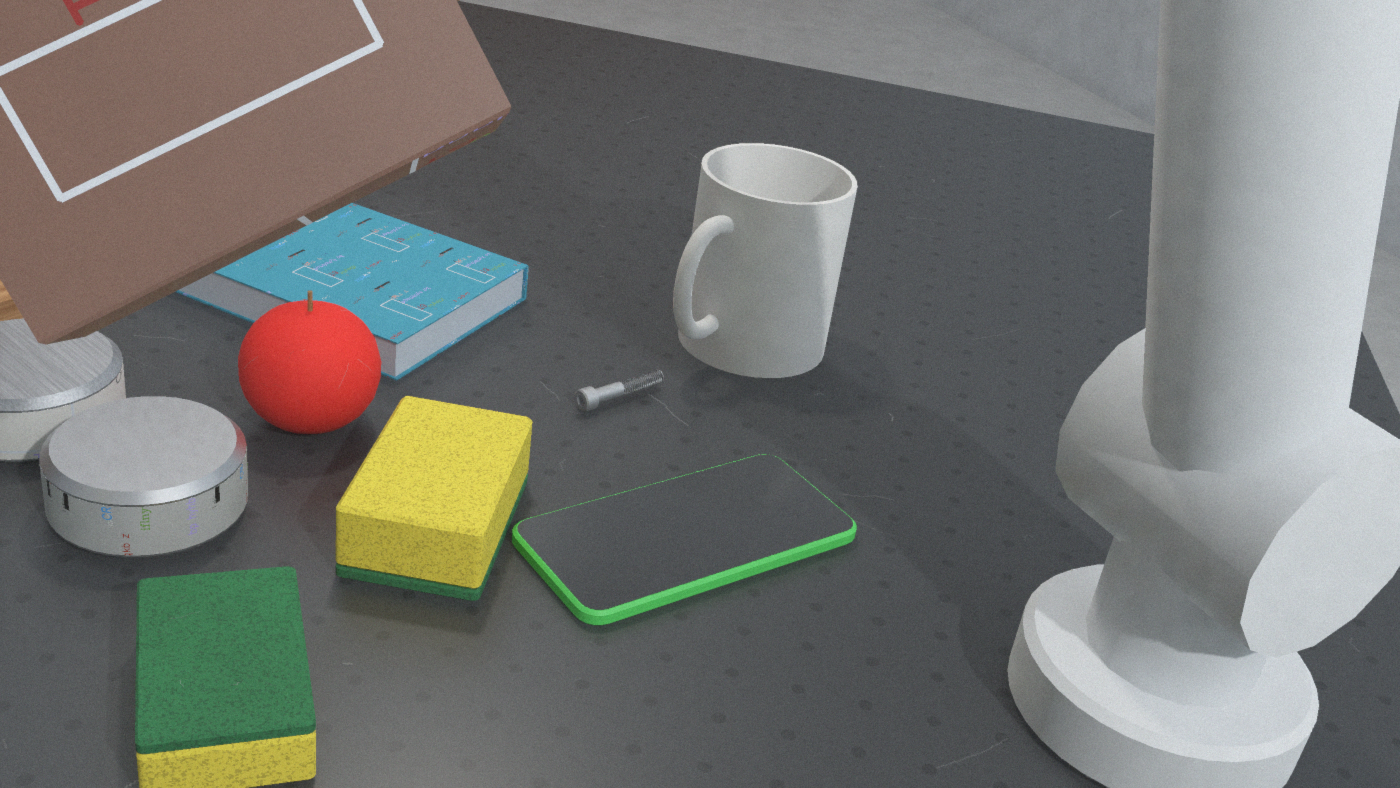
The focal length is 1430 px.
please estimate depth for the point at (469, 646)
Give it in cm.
59.3
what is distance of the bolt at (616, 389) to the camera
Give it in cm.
77.2
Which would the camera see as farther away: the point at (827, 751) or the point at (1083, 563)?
point at (1083, 563)
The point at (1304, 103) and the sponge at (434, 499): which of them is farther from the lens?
sponge at (434, 499)
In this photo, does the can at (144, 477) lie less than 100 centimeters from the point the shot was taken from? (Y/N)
Y
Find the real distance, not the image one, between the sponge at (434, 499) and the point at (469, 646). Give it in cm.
6.6
